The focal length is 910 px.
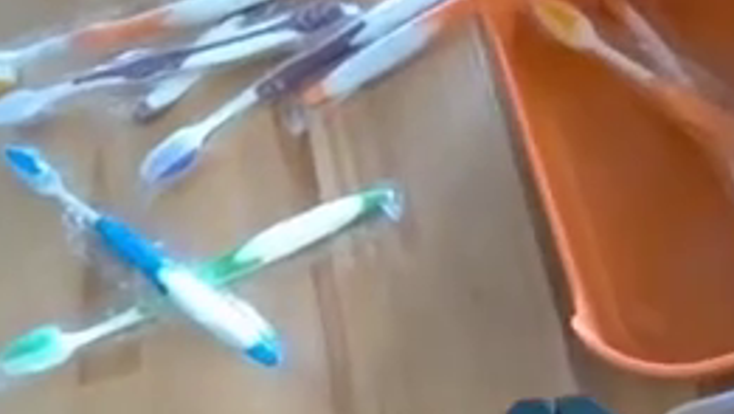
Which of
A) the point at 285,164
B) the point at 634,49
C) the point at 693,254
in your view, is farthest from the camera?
the point at 285,164

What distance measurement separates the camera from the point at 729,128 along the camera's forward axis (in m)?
0.341

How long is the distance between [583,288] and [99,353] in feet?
0.718

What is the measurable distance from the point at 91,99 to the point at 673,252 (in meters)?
0.291

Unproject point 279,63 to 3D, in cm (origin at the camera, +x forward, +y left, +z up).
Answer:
(44.6, 3.9, 6.7)

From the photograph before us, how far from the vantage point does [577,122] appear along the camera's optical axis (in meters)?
0.383

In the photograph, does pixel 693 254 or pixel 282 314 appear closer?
pixel 693 254

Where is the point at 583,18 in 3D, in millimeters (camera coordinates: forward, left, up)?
(387, -93, 80)

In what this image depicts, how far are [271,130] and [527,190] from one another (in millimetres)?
126

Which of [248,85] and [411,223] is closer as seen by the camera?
[411,223]

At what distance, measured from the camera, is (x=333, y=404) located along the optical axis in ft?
1.244

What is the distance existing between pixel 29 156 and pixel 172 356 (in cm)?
13.2

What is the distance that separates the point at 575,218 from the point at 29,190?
0.266 m

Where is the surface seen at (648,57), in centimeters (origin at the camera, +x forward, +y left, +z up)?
(37.6, -11.8, 6.2)

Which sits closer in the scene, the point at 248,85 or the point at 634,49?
the point at 634,49

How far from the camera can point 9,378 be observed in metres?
0.430

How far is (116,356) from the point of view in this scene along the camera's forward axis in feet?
1.371

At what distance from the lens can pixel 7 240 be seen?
18.11 inches

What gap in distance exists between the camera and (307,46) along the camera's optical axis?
439 mm

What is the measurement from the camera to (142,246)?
1.399 ft

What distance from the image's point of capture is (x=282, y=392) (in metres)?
0.388

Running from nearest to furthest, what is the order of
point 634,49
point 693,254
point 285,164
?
point 693,254 < point 634,49 < point 285,164

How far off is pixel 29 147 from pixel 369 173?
0.578 feet
